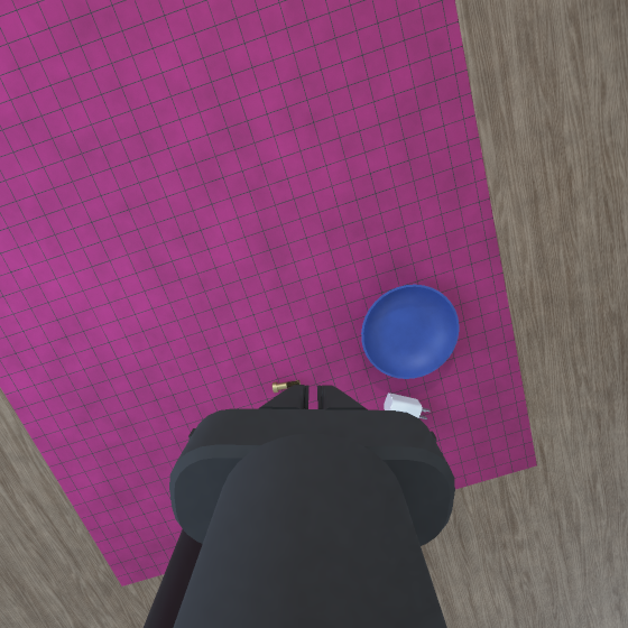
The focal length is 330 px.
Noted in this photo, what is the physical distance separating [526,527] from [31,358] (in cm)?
193.1

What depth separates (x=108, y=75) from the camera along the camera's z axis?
0.383 m

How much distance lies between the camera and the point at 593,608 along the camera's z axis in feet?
5.311

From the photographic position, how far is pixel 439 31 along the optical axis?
0.384 meters

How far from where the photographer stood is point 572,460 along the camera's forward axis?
1.407 metres

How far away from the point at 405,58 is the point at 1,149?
50.0cm

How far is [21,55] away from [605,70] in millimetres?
1524

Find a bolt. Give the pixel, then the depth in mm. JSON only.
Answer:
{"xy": [284, 385], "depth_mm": 472}

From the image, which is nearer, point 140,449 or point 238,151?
point 238,151

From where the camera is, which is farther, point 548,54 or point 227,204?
point 548,54

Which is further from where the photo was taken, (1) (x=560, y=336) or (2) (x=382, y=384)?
(1) (x=560, y=336)

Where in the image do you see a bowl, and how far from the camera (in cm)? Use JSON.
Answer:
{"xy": [409, 331], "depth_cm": 46.7}

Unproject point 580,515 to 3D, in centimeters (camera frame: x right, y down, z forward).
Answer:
(120.5, 91.1, 147.9)

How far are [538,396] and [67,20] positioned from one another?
1.668m

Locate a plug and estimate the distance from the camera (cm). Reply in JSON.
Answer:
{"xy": [404, 405], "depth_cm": 46.8}

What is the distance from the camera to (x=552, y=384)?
1316 mm

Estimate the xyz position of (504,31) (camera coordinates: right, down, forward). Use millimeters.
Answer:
(593, -879, 1019)

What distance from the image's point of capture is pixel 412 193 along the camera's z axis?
42.6 cm

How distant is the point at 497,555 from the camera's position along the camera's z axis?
151.8 cm

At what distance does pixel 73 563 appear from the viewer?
4.745 ft
